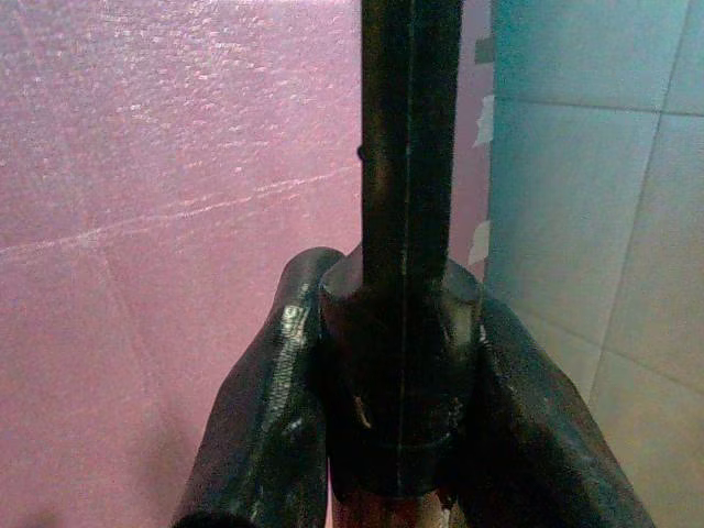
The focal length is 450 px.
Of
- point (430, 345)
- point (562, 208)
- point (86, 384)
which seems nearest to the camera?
point (430, 345)

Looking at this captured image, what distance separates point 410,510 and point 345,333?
3.1 cm

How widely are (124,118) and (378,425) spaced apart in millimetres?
181

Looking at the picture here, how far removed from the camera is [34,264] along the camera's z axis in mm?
184

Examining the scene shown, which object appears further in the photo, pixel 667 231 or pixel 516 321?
pixel 667 231

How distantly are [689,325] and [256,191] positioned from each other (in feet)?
1.235

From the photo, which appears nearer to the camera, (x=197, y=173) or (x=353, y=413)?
(x=353, y=413)

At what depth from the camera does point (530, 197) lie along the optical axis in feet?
1.509

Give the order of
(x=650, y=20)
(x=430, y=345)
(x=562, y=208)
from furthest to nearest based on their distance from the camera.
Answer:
(x=562, y=208), (x=650, y=20), (x=430, y=345)

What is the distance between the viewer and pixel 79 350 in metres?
0.205

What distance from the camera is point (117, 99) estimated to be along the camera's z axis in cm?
18.5

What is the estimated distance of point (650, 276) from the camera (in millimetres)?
393

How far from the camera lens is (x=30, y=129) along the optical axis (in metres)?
0.170

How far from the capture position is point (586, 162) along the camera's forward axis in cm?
40.2

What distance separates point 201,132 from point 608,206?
1.162 feet

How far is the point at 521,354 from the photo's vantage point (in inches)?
2.47

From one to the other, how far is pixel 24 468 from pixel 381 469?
0.219m

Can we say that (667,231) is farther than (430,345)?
Yes

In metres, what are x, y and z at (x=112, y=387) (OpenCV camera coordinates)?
(-0.119, 0.062, 0.220)

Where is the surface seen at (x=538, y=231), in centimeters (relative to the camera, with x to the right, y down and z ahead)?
(19.2, -3.1, 46.8)

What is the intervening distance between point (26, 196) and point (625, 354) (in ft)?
1.600

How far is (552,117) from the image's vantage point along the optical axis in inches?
16.15

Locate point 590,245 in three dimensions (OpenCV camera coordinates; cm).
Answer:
(22.5, -1.5, 42.8)
